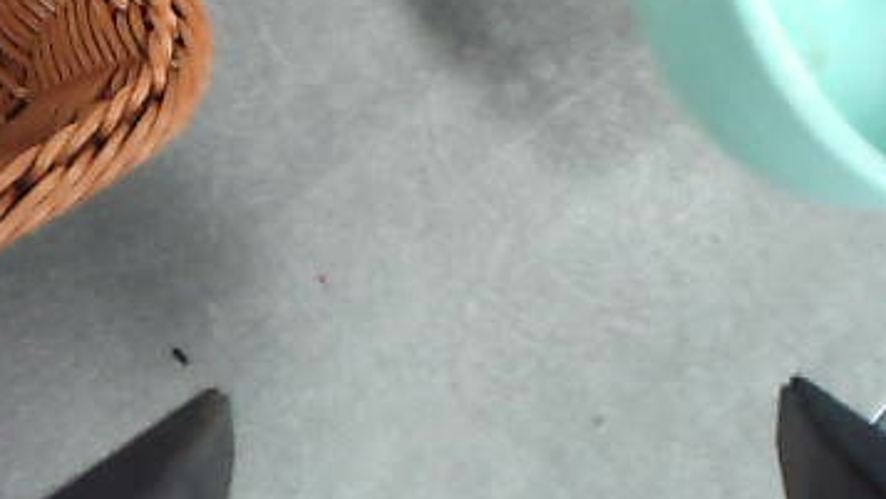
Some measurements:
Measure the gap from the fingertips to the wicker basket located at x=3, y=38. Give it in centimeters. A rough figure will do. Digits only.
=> 22
